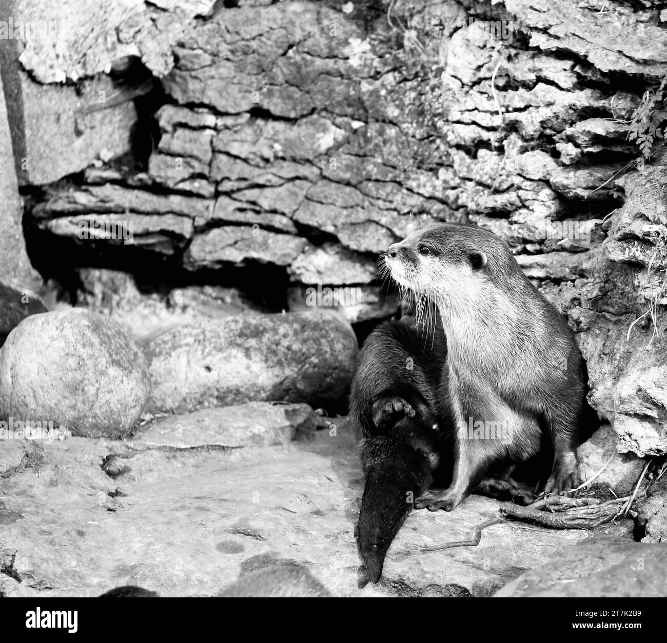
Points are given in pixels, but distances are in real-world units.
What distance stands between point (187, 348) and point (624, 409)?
222 centimetres

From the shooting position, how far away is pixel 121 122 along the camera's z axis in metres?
4.84

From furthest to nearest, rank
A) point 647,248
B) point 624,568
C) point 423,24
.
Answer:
point 423,24 > point 647,248 > point 624,568

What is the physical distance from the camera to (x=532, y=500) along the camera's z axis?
3482 millimetres

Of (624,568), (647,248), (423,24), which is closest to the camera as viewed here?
(624,568)

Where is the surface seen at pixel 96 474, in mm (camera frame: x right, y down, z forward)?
(-1011, 650, 3496)

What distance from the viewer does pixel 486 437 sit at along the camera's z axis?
356cm

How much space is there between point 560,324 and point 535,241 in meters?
0.62

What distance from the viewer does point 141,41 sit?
4574 millimetres

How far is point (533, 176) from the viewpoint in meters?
4.03

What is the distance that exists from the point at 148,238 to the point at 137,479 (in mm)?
1663

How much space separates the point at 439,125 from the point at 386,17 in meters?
0.72

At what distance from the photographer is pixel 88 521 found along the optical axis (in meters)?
3.08

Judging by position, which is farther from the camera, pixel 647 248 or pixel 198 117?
pixel 198 117

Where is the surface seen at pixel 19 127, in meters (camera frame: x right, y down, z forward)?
(-1.74, -1.07, 4.54)

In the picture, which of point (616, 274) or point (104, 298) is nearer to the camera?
point (616, 274)

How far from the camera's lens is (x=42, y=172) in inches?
183

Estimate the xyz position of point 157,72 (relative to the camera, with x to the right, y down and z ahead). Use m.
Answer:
(-0.99, -1.41, 4.63)

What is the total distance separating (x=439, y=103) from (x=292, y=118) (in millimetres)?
845

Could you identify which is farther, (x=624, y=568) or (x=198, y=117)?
(x=198, y=117)

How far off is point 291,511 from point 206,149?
236cm

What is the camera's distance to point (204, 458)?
3.83m
